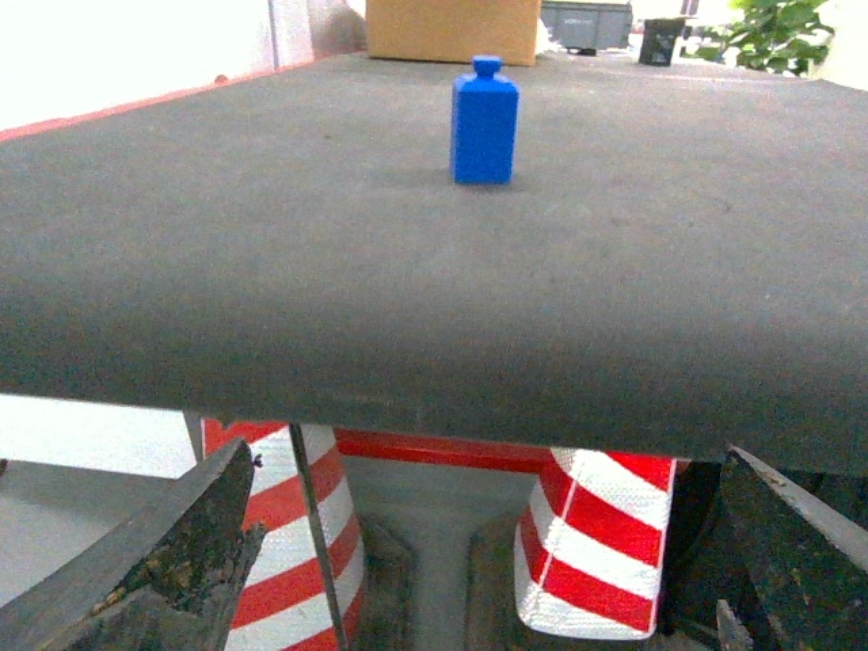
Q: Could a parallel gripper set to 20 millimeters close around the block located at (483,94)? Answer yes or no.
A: no
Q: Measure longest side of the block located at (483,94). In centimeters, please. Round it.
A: 9 centimeters or so.
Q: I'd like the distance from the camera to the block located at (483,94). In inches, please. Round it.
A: Close to 16 inches.
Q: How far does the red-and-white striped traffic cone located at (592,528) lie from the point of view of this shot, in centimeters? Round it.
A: The red-and-white striped traffic cone located at (592,528) sits about 76 centimeters away.
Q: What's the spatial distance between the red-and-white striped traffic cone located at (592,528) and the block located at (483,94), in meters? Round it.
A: About 0.60 meters.
